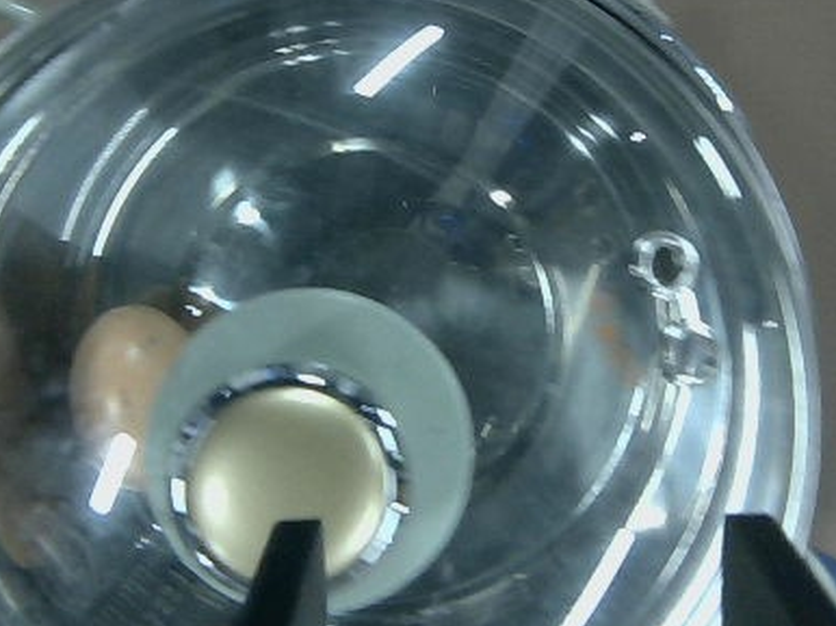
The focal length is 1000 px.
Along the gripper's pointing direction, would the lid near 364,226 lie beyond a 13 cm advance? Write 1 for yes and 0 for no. 1
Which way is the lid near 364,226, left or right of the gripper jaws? Going by the photo, left.
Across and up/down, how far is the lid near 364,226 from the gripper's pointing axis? It's 3.9 cm left and 3.2 cm up.
